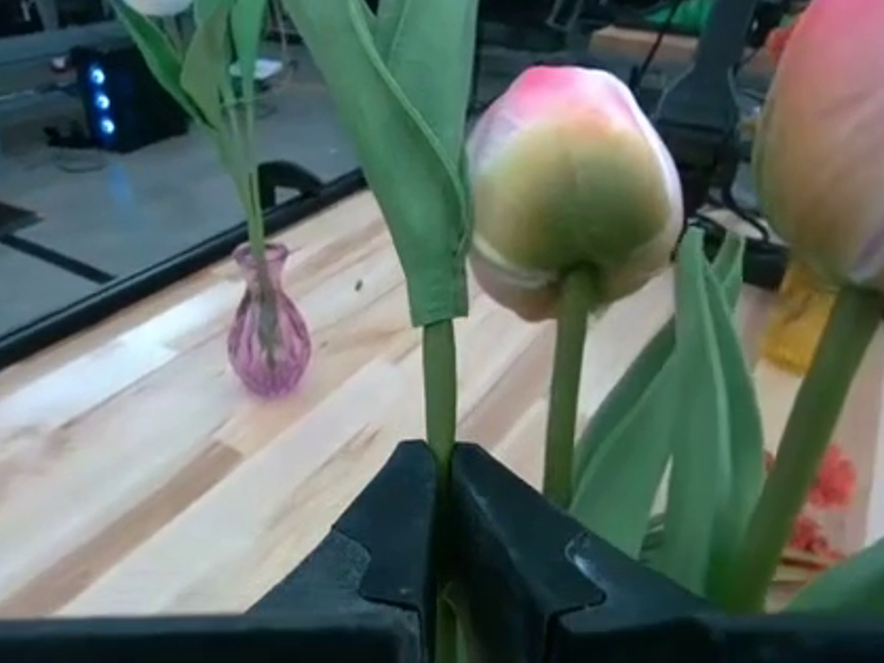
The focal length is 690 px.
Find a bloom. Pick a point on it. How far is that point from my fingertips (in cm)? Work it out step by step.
Where the fingertips would meet: pixel (442, 479), depth ≈ 11.0 cm
Bloom: pixel (574, 184), depth ≈ 10.4 cm
Ahead = object depth - fingertip depth = 10.4 - 11.0 = -0.6 cm
Right of the fingertips ≈ 2.0 cm
Down from the fingertips ≈ -4.6 cm
Distance = √(ahead² + right² + down²) = √((-0.6)² + 2.0² + (-4.6)²) = 5.1 cm
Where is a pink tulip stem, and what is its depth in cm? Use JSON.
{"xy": [579, 281], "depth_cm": 11.0}
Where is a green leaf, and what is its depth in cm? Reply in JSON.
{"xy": [410, 169], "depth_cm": 10.7}
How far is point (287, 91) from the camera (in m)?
4.536
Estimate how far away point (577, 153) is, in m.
0.104
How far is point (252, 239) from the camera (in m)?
0.465
